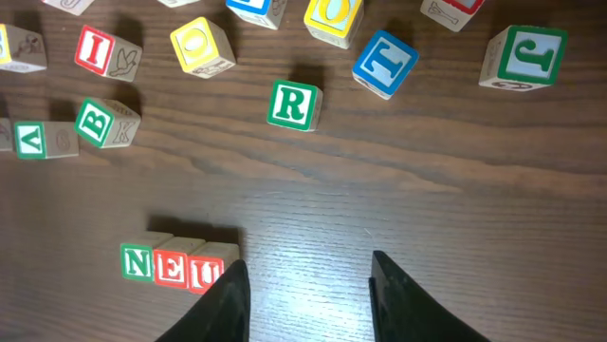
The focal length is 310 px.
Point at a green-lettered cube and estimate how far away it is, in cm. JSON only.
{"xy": [296, 103], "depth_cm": 20.2}
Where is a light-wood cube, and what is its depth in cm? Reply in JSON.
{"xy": [201, 44], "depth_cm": 21.0}
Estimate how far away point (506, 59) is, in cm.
17.3
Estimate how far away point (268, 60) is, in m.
0.232
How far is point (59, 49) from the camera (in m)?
0.270
